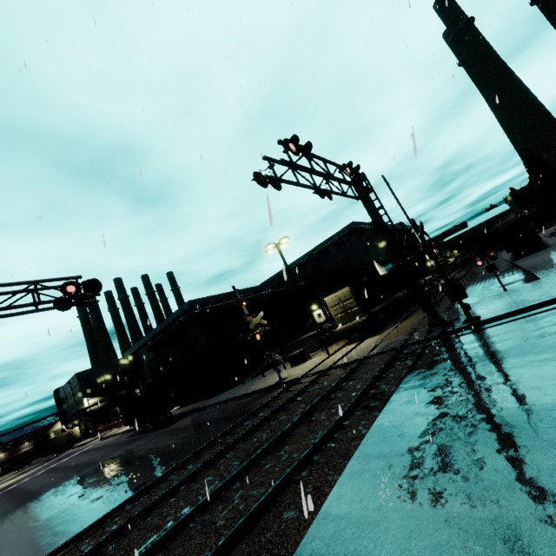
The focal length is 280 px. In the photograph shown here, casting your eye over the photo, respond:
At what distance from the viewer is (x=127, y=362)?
7425 cm

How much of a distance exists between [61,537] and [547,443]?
14.4m

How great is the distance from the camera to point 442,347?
439 inches

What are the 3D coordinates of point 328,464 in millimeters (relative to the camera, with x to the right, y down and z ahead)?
(1150, 4216, 6289)

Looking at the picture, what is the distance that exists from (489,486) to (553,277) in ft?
45.4

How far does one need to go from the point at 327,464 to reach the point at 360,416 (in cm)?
214

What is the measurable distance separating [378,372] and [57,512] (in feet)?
53.2

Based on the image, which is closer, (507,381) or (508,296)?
(507,381)

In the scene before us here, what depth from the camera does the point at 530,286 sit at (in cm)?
1348

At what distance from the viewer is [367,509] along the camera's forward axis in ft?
14.9

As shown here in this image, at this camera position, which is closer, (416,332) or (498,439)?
(498,439)

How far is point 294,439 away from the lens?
8562 millimetres

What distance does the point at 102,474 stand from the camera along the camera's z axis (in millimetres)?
17094

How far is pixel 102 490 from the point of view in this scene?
44.2 ft

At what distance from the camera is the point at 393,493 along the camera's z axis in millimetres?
4617

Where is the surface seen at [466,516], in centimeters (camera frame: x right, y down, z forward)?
(246, 312, 364)

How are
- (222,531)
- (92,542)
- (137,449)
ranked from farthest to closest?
(137,449)
(92,542)
(222,531)

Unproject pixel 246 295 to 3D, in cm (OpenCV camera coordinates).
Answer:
(-444, 250, 3897)

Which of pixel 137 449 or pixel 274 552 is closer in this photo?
pixel 274 552

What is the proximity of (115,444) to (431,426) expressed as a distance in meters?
34.9

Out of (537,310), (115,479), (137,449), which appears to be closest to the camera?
(537,310)

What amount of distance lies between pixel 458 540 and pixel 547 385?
408 centimetres

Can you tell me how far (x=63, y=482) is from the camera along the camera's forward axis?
20.9 meters
